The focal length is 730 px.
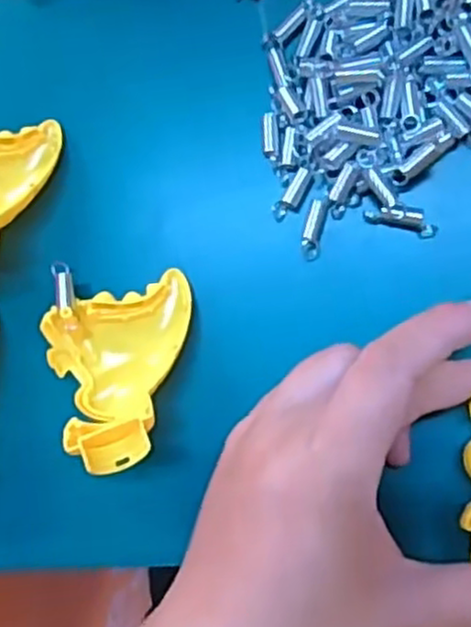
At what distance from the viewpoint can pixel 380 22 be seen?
27.1cm

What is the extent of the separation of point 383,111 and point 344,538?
15.2 cm

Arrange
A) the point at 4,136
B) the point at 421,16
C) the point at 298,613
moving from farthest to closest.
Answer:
the point at 4,136 → the point at 421,16 → the point at 298,613

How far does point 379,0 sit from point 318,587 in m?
0.21

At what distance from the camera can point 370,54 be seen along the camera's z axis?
26.9cm

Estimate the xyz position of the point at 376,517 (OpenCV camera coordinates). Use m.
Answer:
(0.042, 0.061, 0.225)

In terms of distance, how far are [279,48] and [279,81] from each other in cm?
1.4

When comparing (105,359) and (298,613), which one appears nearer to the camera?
(298,613)

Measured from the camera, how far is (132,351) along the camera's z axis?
29.0 cm

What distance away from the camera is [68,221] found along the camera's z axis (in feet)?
0.97

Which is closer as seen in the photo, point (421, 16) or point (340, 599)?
point (340, 599)

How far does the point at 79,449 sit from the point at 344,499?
0.311 feet

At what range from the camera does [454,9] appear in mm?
260

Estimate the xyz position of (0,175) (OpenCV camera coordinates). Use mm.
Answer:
(-99, -58, 301)

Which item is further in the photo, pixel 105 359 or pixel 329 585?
pixel 105 359

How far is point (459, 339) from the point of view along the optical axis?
0.747 feet

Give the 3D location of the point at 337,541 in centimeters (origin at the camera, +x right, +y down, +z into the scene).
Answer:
(3.0, 6.7, 21.9)

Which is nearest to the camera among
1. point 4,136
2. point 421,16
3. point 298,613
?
point 298,613

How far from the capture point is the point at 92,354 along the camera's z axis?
0.29 m

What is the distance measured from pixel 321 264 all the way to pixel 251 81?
0.263 ft

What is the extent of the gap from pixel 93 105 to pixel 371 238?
0.422ft

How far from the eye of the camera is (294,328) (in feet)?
0.95

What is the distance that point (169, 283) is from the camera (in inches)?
11.34
